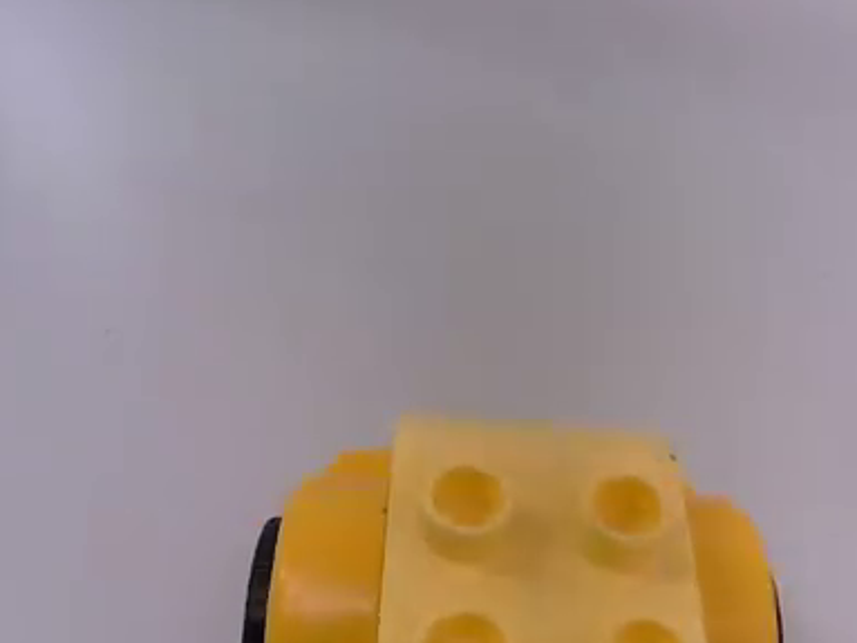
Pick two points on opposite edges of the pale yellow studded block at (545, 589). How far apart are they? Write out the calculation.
Real size ≈ 2.9 cm
Endpoints: (382, 586), (698, 593)
Size in the image = √((698 - 382)² + (593 - 586)²) = 316 px
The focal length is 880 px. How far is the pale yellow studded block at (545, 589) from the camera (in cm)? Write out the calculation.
Depth = focal length × real size / size in the image = 880 × 2.9 / 316 = 8.1 cm
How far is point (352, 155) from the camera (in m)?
0.194
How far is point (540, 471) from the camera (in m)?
0.089
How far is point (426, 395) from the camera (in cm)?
15.2
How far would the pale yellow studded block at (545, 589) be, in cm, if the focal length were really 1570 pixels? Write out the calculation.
Depth = focal length × real size / size in the image = 1570 × 2.9 / 316 = 14.4 cm
